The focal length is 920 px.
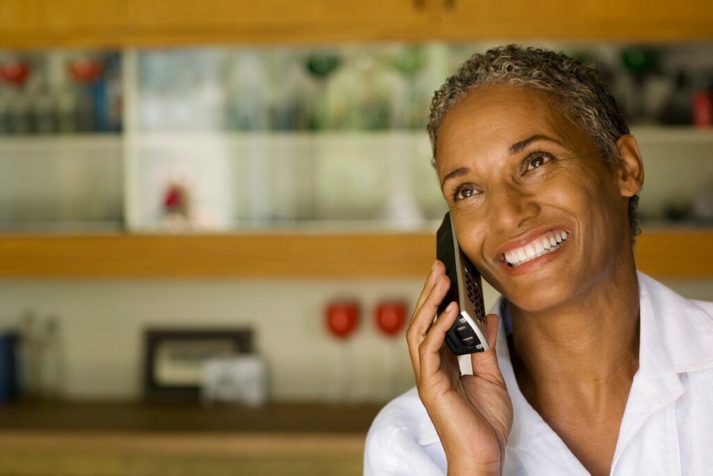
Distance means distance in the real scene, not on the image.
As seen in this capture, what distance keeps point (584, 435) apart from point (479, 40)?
152 centimetres

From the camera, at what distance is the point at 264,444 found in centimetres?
244

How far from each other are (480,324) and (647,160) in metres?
1.57

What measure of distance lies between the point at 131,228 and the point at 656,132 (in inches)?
59.3

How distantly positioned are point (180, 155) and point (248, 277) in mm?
409

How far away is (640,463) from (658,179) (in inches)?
62.5

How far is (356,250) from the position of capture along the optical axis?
2.57 meters

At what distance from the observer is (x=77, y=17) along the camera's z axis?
8.57 feet

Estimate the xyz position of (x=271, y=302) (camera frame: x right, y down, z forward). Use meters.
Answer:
(-0.27, 0.21, 2.96)

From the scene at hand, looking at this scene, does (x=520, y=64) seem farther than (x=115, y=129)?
No

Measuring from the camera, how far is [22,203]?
2.73 m

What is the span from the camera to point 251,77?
105 inches

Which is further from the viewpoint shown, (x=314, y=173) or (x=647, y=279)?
(x=314, y=173)

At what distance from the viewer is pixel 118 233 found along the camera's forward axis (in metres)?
2.65

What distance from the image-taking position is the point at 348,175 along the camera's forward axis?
2.64m

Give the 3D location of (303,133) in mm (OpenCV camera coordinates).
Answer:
(-151, -301, 2660)

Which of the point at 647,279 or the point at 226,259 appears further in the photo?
the point at 226,259

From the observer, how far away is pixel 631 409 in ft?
3.77

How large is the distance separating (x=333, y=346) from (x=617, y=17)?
1302 millimetres

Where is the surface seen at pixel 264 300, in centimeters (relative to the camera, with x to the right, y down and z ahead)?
(-30, 20, 296)

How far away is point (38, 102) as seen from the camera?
2.73m
